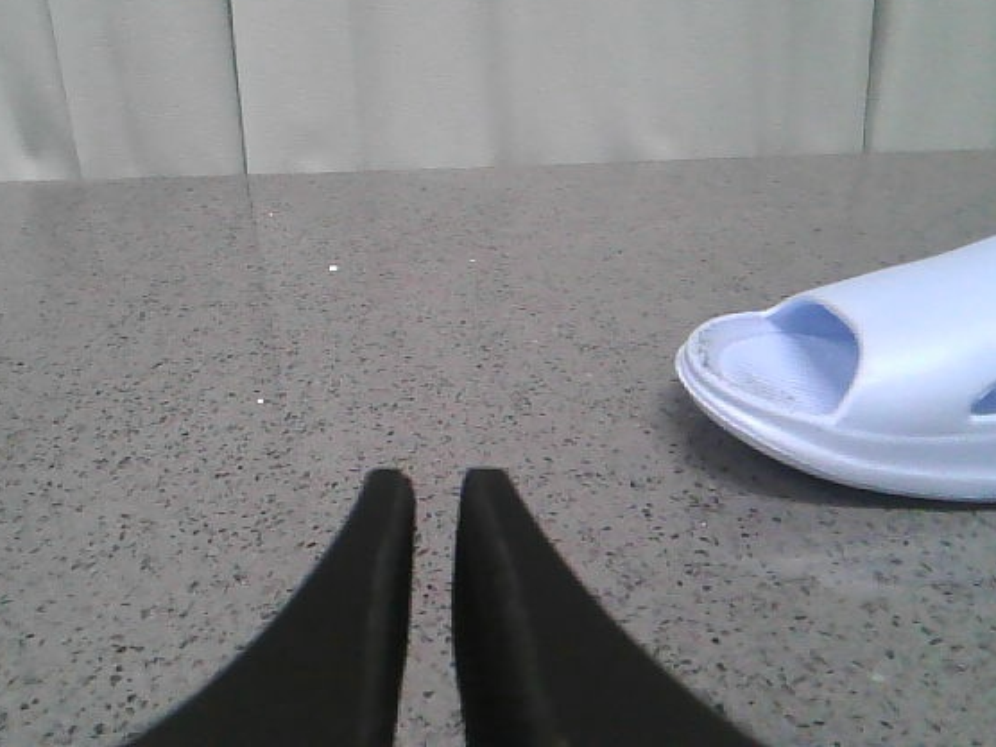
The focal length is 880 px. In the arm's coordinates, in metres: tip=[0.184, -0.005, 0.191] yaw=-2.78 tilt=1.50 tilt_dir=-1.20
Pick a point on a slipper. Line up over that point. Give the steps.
Slipper: pixel (875, 389)
Spot straight below the gripper: below the image
Offset right in the image ≈ 0.124 m
Offset up in the image ≈ 0.126 m
Image right, in the arm's axes = (cos(yaw), sin(yaw)) = (cos(-2.78), sin(-2.78)) = (-0.935, -0.354)
Image up, in the arm's axes = (-sin(yaw), cos(yaw)) = (0.354, -0.935)
Move = offset right × image right + offset up × image up = 0.124 × (-0.935, -0.354) + 0.126 × (0.354, -0.935) = (-0.071, -0.162) m
New position = tip + move = (0.184, -0.005) + (-0.071, -0.162) = (0.113, -0.167) m
Distance to move = √((-0.071)² + (-0.162)²) = 0.177 m
Lined up before moving (within 0.02 m)? 0.177 ≥ 0.02, so no
